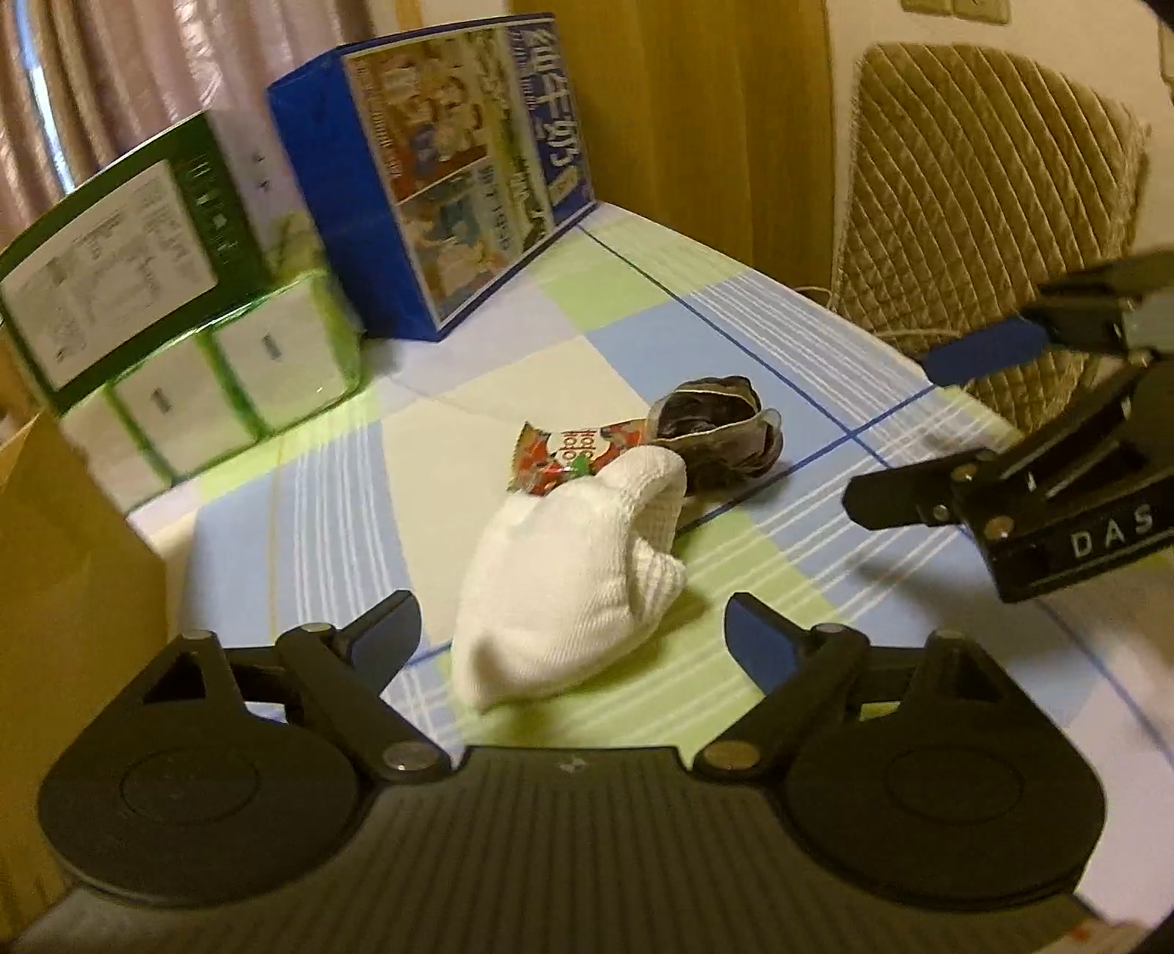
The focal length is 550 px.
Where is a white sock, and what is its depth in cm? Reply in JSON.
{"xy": [572, 574], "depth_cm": 16.7}
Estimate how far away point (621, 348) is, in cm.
33.9
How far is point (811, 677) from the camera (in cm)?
7.7
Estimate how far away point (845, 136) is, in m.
0.664
